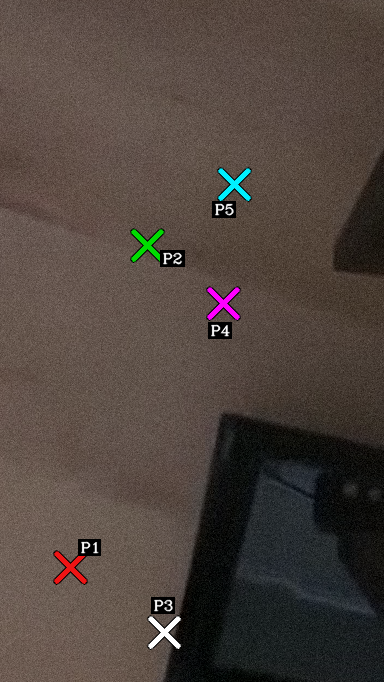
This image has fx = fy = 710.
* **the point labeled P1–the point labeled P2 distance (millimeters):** 65
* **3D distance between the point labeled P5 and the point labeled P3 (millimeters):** 89
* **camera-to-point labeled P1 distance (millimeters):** 141
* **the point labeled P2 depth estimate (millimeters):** 135
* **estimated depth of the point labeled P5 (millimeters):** 133
